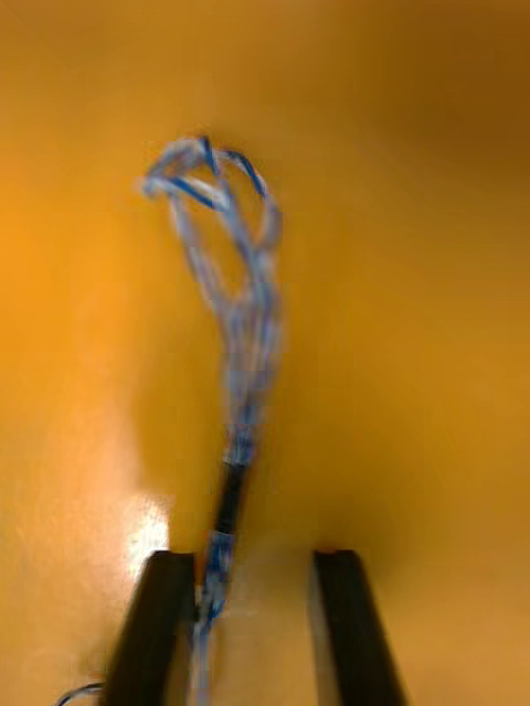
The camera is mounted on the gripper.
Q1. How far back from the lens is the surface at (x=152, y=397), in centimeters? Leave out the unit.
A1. 9.5

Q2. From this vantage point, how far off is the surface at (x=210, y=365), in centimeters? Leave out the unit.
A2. 9.2

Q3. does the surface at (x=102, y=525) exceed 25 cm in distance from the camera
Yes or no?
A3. no

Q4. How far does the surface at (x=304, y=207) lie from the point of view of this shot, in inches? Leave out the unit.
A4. 3.2

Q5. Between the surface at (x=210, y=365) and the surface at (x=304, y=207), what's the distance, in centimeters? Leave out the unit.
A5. 3.7

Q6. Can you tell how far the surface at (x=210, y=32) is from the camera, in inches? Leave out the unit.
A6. 3.0

